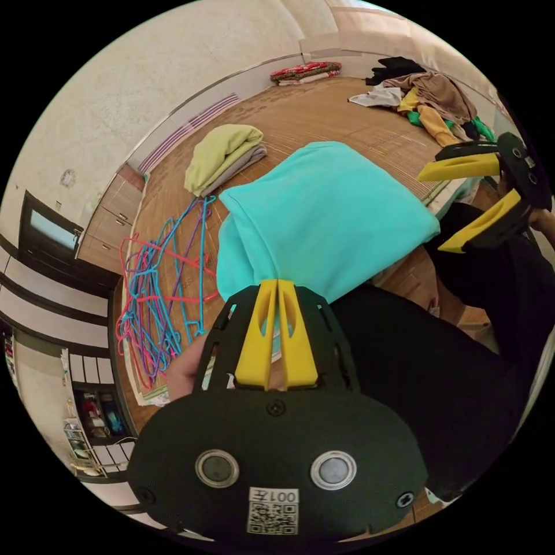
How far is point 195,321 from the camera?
0.948ft

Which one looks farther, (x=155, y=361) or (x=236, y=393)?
(x=155, y=361)

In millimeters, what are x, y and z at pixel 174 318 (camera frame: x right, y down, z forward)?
(-242, 84, 320)

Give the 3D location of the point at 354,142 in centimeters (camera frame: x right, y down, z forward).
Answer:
(18.1, -34.5, 29.3)

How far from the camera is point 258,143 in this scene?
0.35 metres

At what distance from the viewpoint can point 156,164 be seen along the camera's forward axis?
3.737 feet

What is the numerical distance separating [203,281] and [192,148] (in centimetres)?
112.6

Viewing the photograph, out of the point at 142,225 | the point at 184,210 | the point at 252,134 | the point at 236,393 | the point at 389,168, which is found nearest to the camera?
the point at 236,393

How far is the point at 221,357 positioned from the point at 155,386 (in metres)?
0.44

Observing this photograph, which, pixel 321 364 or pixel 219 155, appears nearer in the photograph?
pixel 321 364

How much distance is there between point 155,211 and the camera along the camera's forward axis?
2.006ft

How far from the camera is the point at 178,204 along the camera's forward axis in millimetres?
504

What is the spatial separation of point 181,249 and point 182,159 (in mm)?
930

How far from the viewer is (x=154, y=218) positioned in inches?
22.97

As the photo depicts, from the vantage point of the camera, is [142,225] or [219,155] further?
[142,225]

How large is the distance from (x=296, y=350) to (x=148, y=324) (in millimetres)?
468

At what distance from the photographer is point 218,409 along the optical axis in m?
0.04

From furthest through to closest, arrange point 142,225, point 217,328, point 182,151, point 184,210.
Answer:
1. point 182,151
2. point 142,225
3. point 184,210
4. point 217,328

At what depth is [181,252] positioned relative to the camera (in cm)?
38.3

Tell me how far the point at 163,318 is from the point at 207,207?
31.5 cm

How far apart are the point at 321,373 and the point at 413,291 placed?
83.9 cm

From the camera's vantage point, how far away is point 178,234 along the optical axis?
0.42 m

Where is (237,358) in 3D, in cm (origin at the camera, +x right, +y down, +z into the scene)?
(-2.0, 3.5, 6.8)
